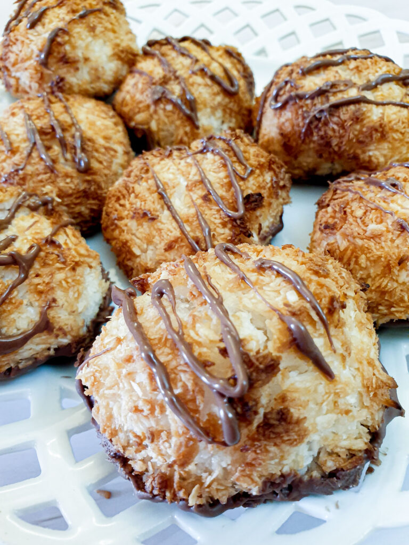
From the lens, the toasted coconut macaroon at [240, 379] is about 0.12 metres away.
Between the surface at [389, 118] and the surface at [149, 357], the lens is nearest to the surface at [149, 357].
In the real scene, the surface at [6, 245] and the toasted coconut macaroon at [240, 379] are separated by 0.06 metres, point to point.
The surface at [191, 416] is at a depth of 0.13 metres.
